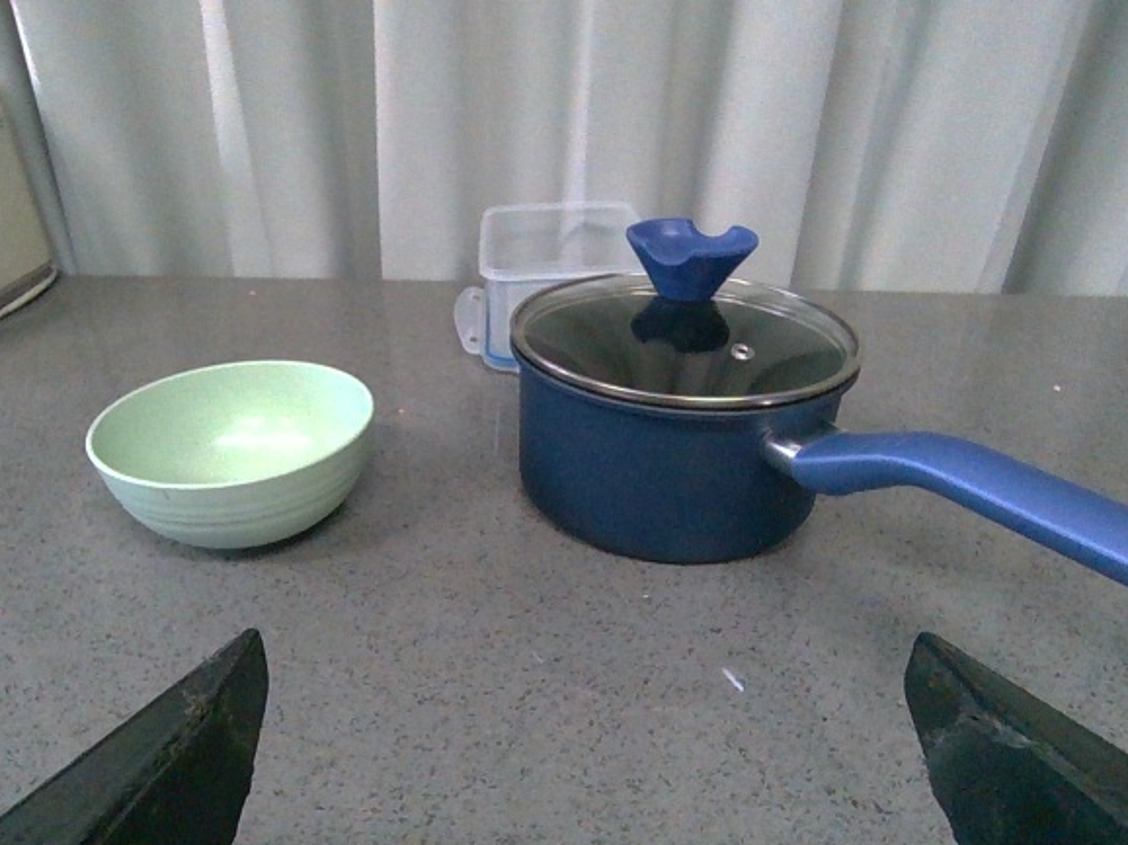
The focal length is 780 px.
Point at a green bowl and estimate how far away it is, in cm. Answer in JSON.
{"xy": [231, 449], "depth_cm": 43.3}
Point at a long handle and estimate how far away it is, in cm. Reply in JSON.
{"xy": [968, 490], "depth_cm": 25.9}
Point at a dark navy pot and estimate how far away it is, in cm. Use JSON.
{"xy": [687, 418], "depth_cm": 32.0}
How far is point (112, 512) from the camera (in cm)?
40.8
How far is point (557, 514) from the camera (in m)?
0.39
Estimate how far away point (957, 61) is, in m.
0.63
